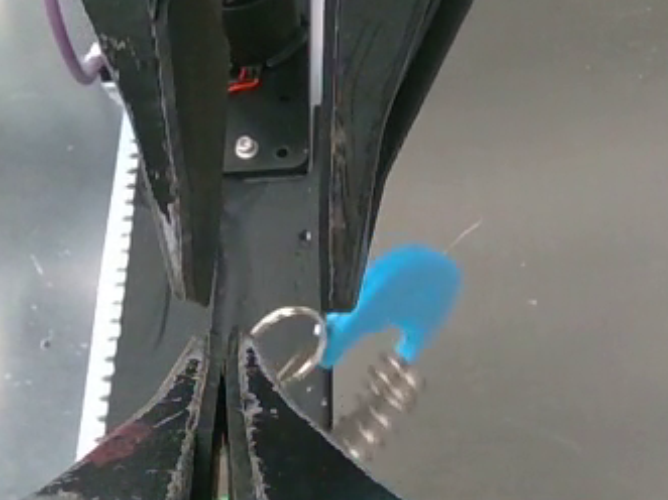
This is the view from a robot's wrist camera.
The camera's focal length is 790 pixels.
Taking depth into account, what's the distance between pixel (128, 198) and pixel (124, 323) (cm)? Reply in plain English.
The straight-line distance between pixel (128, 198) and pixel (124, 323) is 8.0 cm.
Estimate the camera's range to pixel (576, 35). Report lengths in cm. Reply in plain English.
The distance between the lens and pixel (576, 35) is 48.5 cm.
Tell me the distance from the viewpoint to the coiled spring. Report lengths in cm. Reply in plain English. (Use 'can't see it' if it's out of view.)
The estimated depth of the coiled spring from the camera is 39.9 cm.
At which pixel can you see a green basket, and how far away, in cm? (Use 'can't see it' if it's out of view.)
can't see it
